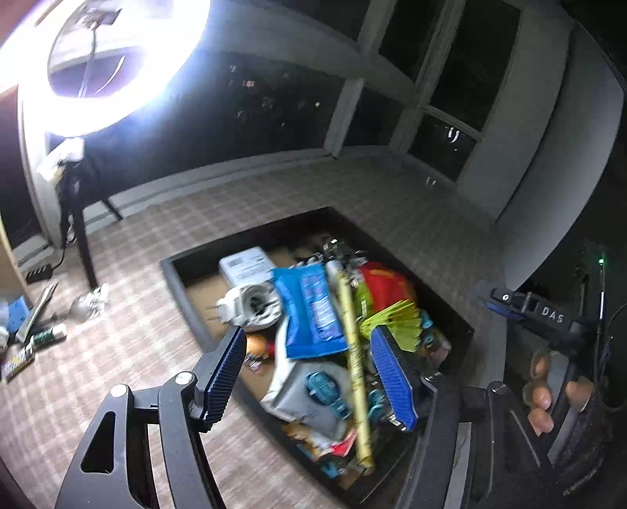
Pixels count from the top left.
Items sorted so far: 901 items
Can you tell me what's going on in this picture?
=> A black gripper is held open over a dark box packed with assorted small items, with a bright ring light nearby and dark windows behind.
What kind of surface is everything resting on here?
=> A cloth-covered surface by windows
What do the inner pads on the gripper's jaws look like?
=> The blue pads have fine ridges running across them.
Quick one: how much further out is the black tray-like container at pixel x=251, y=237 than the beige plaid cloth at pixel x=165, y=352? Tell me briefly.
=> Roughly 125mm.
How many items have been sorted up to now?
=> So far, 901 items have been sorted.
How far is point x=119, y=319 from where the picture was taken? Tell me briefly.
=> 232mm.
